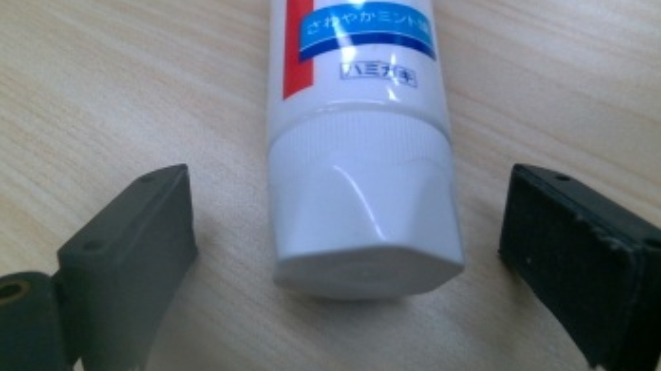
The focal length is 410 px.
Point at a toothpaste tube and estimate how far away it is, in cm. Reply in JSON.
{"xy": [361, 128], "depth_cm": 8.1}
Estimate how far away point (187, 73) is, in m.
0.13
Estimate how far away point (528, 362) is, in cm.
9.6
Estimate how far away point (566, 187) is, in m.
0.08
